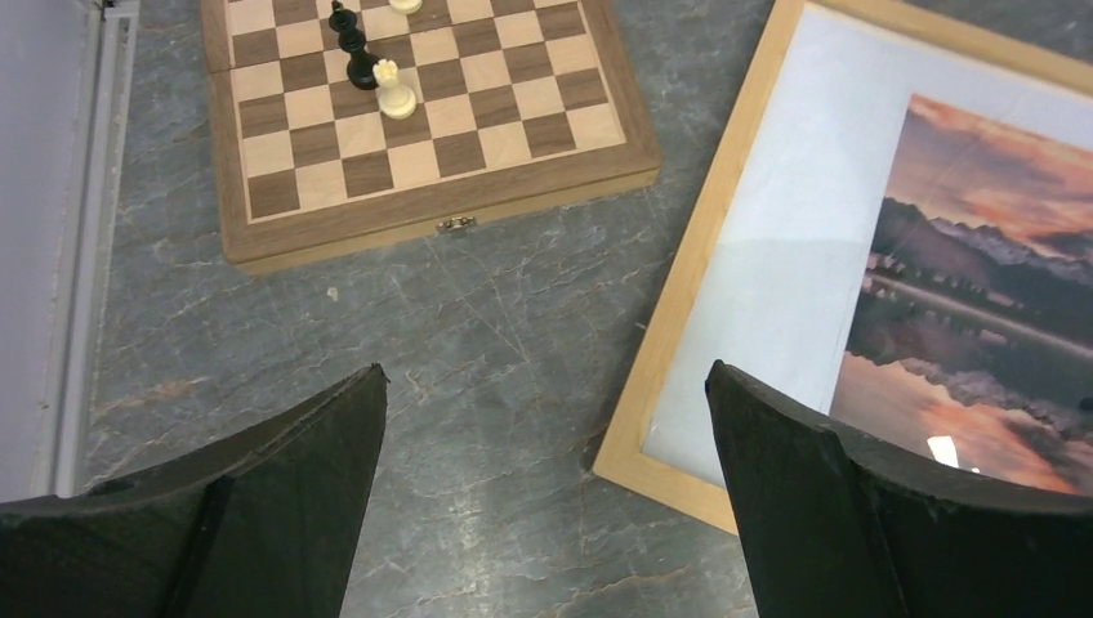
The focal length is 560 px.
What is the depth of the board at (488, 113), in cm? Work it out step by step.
Real span ≈ 28.9 cm
Edges: (213, 138), (642, 100)
Span in pixels = √((642 − 213)² + (138 − 100)²) = 431 px
Distance = focal length × real span ÷ span in pixels = 560 × 28.9 ÷ 431 = 37.5 cm
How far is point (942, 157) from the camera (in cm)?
40.2
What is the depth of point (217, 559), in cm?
7.4
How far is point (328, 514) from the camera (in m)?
0.110
